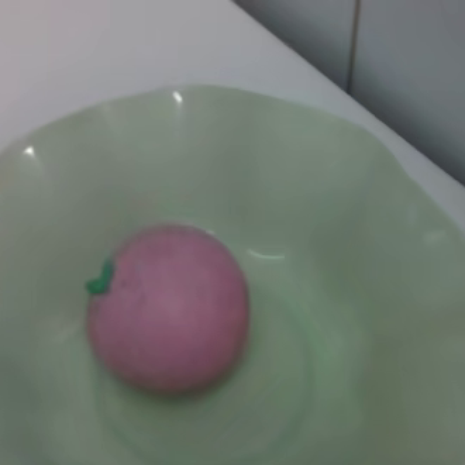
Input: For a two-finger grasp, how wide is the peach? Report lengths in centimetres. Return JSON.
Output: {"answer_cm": 6.2}
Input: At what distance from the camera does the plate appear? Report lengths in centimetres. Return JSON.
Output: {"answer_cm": 34.8}
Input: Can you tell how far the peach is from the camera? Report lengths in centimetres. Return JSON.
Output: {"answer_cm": 31.6}
